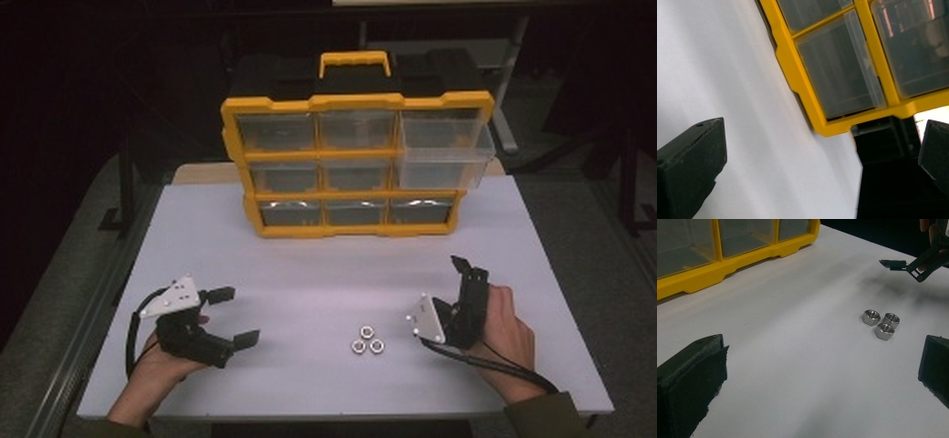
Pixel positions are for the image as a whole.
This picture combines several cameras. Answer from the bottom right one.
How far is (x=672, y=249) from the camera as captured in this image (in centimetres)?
23.3

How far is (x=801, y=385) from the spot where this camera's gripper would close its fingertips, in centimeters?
9.2

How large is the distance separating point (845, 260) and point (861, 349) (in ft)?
0.843

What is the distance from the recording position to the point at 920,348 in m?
0.257

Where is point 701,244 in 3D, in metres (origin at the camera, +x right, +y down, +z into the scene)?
(-0.132, -0.110, 0.256)

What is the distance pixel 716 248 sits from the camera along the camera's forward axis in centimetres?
27.5

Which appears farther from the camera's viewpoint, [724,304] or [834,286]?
[834,286]

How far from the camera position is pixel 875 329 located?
263 millimetres

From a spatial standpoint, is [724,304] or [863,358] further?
[724,304]

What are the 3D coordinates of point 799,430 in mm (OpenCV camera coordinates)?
(-3, 83, 161)

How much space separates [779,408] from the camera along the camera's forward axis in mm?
171

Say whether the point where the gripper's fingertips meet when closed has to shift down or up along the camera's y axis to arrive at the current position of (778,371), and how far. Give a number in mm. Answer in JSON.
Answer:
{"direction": "down", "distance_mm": 36}

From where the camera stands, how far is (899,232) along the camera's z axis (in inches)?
46.72

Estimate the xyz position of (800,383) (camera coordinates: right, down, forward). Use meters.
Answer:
(-0.002, 0.054, 0.192)

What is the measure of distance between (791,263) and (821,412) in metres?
0.286

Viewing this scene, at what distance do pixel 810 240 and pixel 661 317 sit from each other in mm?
335

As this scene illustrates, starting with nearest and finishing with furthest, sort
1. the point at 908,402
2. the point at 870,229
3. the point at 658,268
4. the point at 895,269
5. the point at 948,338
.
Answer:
the point at 908,402
the point at 658,268
the point at 948,338
the point at 895,269
the point at 870,229

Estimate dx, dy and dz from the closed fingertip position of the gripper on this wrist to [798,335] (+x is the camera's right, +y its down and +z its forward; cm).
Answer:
(-1.7, 0.1, 12.6)

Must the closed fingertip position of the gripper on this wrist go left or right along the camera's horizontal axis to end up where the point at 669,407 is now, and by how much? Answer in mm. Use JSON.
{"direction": "left", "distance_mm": 50}

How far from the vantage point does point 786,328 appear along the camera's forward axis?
0.245 metres

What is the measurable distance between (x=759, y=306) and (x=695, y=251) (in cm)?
10.7

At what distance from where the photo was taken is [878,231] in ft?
4.082

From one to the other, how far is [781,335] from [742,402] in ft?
0.296

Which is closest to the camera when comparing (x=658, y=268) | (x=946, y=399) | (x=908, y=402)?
(x=946, y=399)

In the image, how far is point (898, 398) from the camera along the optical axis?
0.197 m

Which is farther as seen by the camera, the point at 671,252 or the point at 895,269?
the point at 895,269

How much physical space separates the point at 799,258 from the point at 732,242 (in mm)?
144
